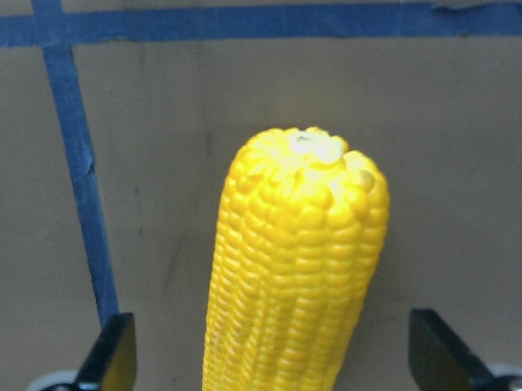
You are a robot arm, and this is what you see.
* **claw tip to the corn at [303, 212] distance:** 6 centimetres.
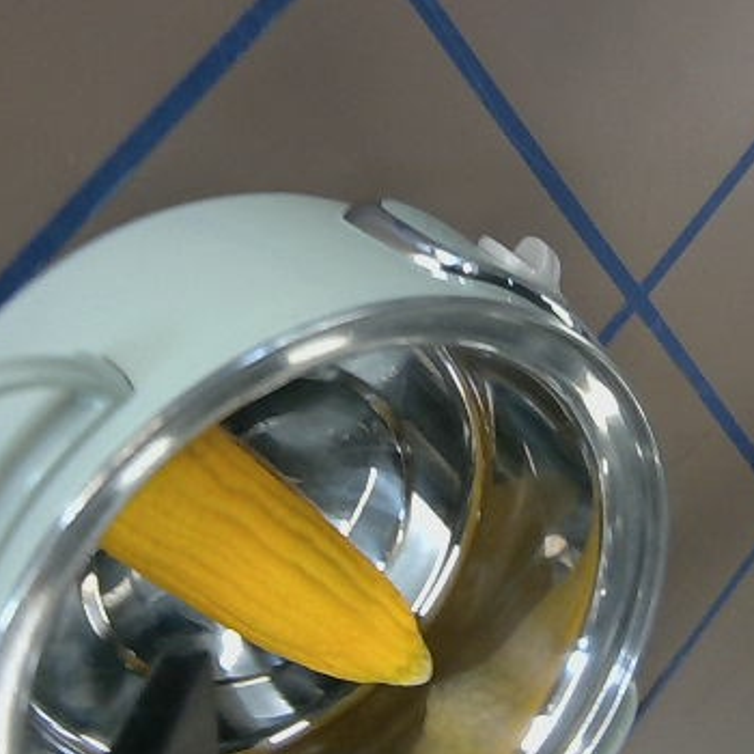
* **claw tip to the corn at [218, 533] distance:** 16 centimetres.
